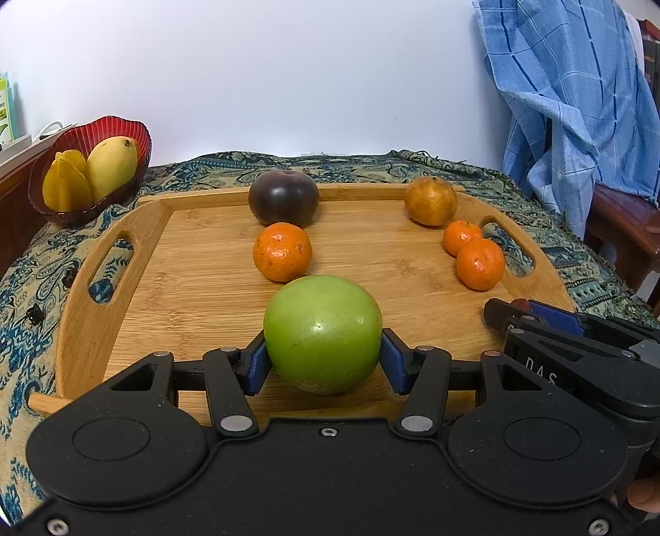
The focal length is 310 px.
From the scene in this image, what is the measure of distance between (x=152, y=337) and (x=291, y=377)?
113 mm

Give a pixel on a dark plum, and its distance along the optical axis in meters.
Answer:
[284, 198], 0.260 meters

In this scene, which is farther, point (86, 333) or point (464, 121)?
point (464, 121)

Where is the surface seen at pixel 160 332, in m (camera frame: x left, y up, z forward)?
(0.110, -0.048, 0.178)

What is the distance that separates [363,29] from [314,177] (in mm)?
343

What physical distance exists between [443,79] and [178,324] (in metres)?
0.662

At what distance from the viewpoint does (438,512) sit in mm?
35

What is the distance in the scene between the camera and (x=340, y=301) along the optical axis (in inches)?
4.84

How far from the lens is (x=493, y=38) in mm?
452

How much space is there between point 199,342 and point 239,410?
0.125 meters

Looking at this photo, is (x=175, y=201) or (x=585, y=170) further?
(x=585, y=170)

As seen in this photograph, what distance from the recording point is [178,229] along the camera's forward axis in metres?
0.277

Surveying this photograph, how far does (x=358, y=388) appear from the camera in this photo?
0.509ft

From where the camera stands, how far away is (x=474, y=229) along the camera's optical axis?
24.2 cm

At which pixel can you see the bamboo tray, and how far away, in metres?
(198, 264), 0.236 metres

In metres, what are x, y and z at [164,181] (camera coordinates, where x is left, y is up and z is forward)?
(0.242, 0.116, 0.400)

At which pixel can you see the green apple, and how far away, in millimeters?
(323, 334), 115 millimeters

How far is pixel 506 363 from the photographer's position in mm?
83

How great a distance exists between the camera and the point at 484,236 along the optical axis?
0.905ft
